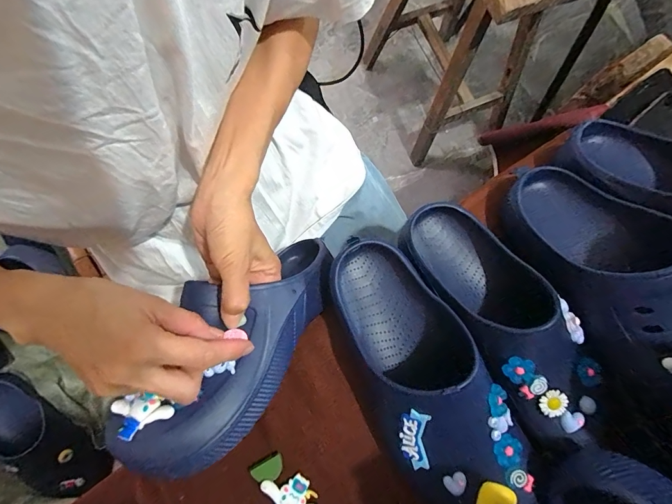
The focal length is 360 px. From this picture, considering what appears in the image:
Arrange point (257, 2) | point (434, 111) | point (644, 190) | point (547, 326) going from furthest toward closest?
point (434, 111) → point (644, 190) → point (547, 326) → point (257, 2)

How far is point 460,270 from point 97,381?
0.321m

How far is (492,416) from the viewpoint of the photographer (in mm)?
291

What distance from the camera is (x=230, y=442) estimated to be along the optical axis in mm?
273

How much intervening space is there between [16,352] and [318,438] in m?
0.837

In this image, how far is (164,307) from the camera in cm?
27.4

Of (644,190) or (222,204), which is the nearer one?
(222,204)

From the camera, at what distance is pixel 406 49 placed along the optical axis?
4.043ft

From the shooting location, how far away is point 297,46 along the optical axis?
348 millimetres

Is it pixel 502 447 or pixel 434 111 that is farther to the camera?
pixel 434 111

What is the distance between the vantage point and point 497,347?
0.308 meters

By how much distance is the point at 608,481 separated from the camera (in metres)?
0.254

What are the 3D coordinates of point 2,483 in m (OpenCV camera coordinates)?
(-0.659, 0.459, 0.713)

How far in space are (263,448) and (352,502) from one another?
99mm

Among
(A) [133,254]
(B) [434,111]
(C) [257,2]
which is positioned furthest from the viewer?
(B) [434,111]

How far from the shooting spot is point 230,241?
28.8cm

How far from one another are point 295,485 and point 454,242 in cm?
28.3

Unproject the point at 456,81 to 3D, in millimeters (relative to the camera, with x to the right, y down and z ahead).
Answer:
(294, -415, 877)

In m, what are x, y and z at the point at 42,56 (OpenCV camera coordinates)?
(-0.143, -0.095, 0.175)

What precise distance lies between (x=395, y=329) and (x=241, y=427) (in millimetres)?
164

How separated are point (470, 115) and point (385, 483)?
111.1cm

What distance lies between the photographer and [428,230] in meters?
0.376

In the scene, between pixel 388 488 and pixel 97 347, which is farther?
pixel 388 488
